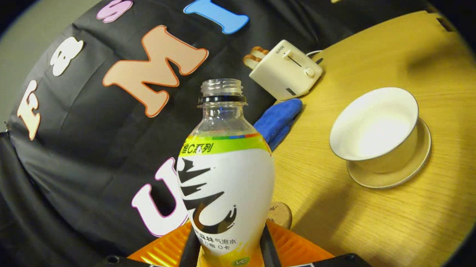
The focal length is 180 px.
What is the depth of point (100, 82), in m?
0.532
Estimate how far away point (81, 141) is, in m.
0.542
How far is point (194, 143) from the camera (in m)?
0.093
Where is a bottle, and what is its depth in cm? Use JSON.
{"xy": [226, 164], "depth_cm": 8.4}
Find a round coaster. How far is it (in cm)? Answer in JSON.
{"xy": [283, 215], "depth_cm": 17.9}
